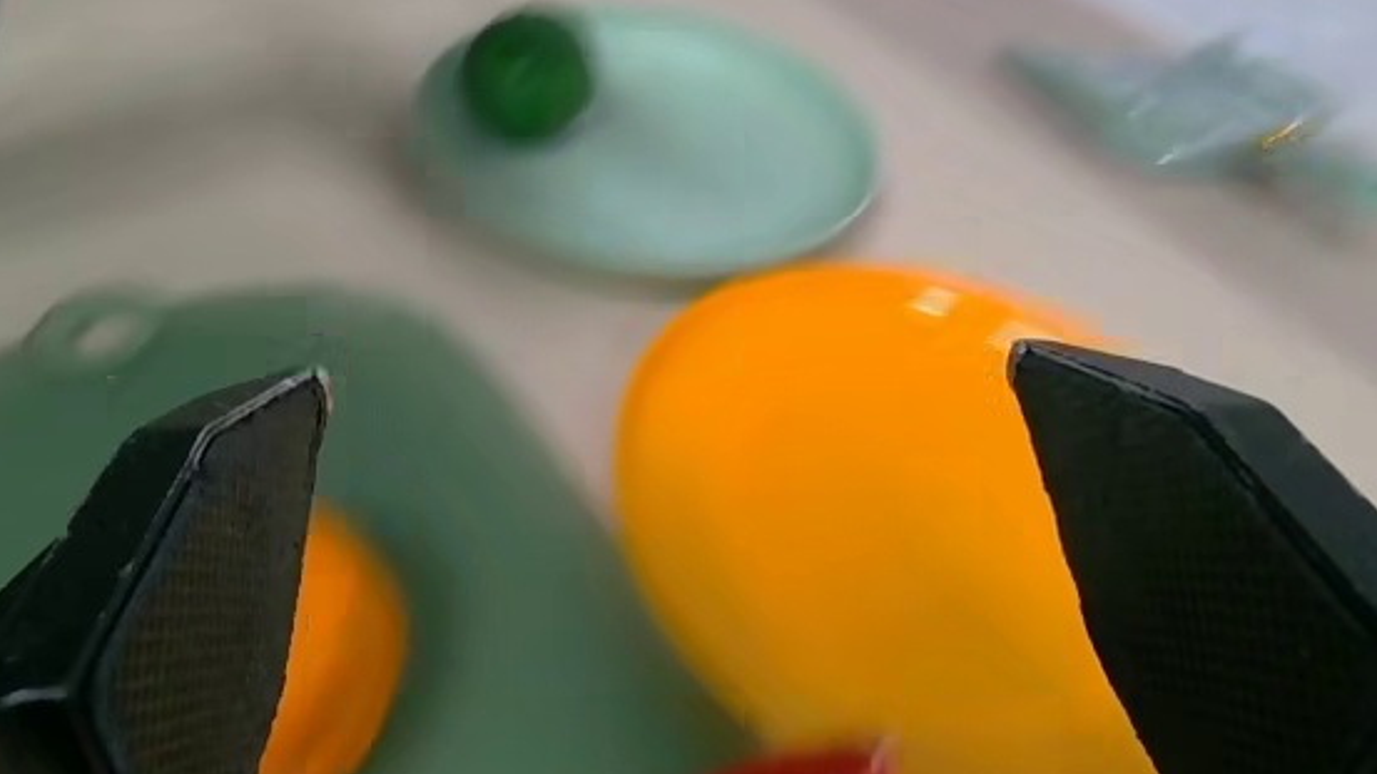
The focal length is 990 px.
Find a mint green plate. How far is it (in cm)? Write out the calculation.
Location: (658, 138)
Edge pixels: (414, 119), (875, 165)
Apparent span = √((875 - 414)² + (165 - 119)²) = 463 px
Real span ≈ 19.7 cm
Depth = focal length · real span / apparent span = 990 · 19.7 / 463 = 42.1 cm
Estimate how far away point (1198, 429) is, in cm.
7.2
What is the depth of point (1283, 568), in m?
0.063
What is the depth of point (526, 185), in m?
0.398
